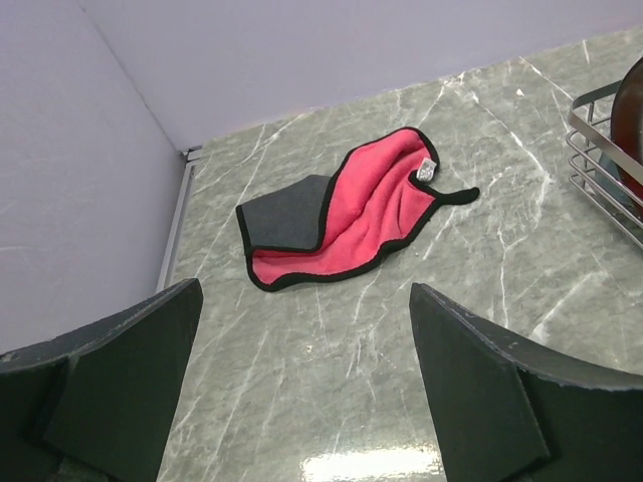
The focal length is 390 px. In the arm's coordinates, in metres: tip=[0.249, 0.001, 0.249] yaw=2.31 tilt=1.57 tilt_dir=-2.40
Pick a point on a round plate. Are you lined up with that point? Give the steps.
Round plate: pixel (626, 126)
Going straight down, the gripper lands at: (384, 442)
Gap right in the image ≈ 0.229 m
Gap up in the image ≈ 0.196 m
Image right, in the arm's axes = (cos(yaw), sin(yaw)) = (cos(2.31), sin(2.31)) = (-0.674, 0.739)
Image up, in the arm's axes = (-sin(yaw), cos(yaw)) = (-0.739, -0.674)
Move = gap right · image right + gap up · image up = 0.229 · (-0.674, 0.739) + 0.196 · (-0.739, -0.674) = (-0.299, 0.037) m
New position = tip + move = (0.249, 0.001) + (-0.299, 0.037) = (-0.050, 0.038) m
Distance to move = √((-0.299)² + 0.037²) = 0.301 m
Lined up (within 0.02 m)? 0.301 ≥ 0.02, so no
